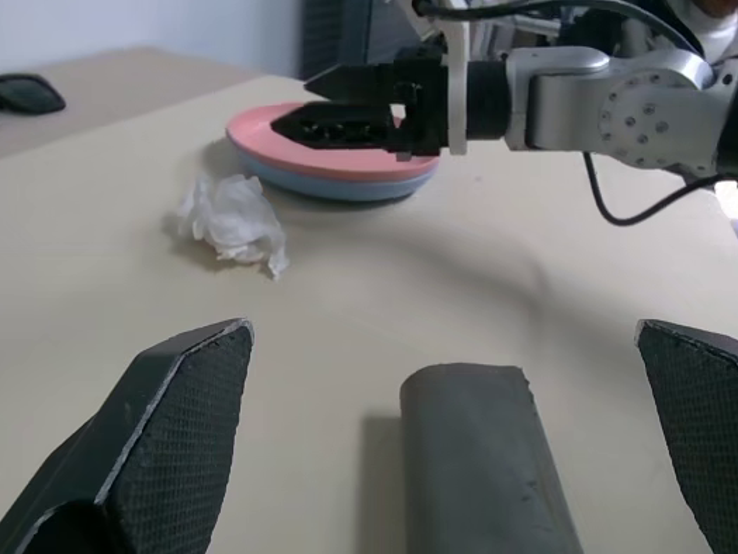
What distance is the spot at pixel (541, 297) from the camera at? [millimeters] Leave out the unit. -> 365
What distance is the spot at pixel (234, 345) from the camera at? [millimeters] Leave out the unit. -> 94
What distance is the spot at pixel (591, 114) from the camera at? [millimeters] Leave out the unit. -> 314
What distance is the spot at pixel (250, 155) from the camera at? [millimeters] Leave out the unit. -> 431
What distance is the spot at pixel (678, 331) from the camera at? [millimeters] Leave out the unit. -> 89
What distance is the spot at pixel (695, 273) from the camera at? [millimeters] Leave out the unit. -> 427
